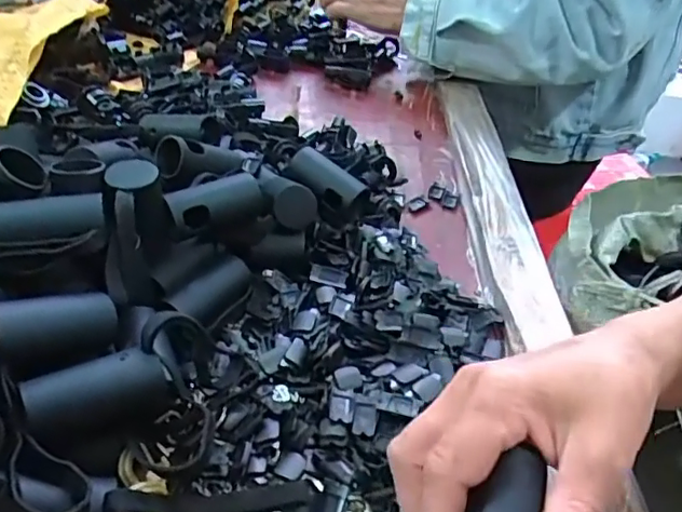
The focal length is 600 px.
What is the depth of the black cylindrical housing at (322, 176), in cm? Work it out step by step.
Opposite edges: (293, 155), (357, 198)
Actual size ≈ 5.8 cm
Size in the image = √((357 − 293)² + (198 − 155)²) = 77 px
Distance from the camera = focal length × actual size ÷ size in the image = 600 × 5.8 ÷ 77 = 45.2 cm
